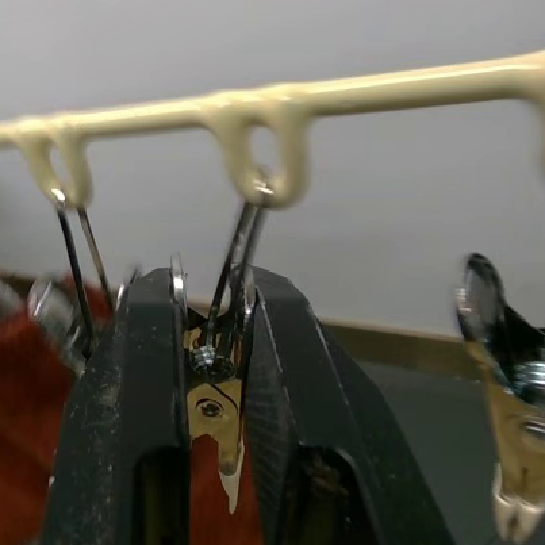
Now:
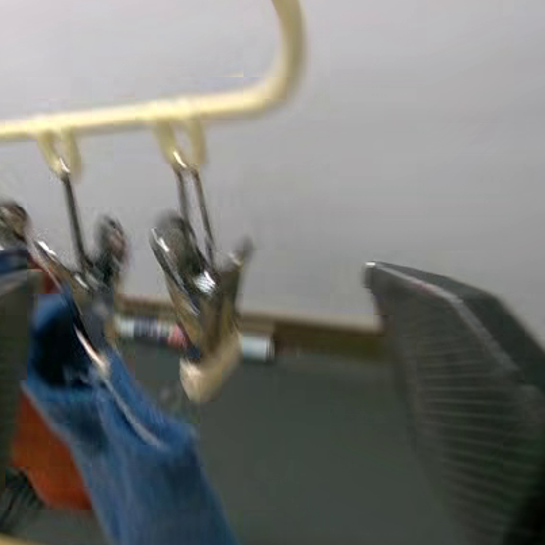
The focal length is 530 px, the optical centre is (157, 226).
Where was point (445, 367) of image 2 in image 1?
on the gripper
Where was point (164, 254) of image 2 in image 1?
moved
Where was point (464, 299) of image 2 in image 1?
on the gripper
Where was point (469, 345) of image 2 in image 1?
on the gripper
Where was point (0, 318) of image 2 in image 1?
on the gripper
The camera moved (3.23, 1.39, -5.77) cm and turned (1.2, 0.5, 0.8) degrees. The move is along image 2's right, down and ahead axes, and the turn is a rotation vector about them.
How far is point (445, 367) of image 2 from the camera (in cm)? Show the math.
Same point in image 1: it moves with the camera, so can't triangulate
Depth ≈ 7.9 cm
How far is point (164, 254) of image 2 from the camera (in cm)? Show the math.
Same point in image 1: it moved, so can't triangulate
Depth ≈ 16.8 cm
